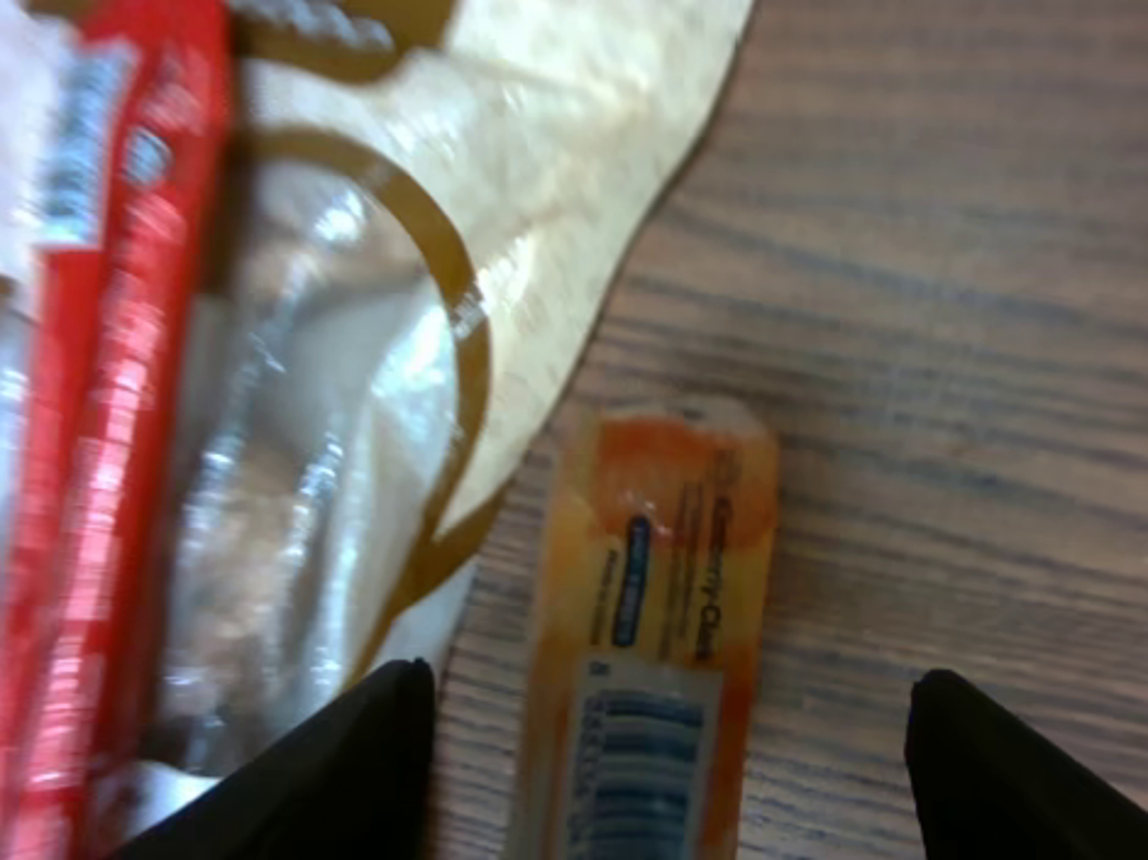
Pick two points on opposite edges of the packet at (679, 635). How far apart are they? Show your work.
Actual size: about 2.5 cm
Endpoints: (536, 617), (759, 646)
Size in the image = sqrt((759 - 536)^2 + (646 - 617)^2) = 225 px
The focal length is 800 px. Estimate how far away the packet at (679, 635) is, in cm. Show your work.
Depth = focal length * actual size / size in the image = 800 * 2.5 / 225 = 8.9 cm
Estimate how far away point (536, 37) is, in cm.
12.5
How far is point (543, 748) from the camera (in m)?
0.088
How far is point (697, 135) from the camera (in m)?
0.140
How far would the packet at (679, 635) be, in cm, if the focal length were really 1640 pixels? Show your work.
Depth = focal length * actual size / size in the image = 1640 * 2.5 / 225 = 18.2 cm
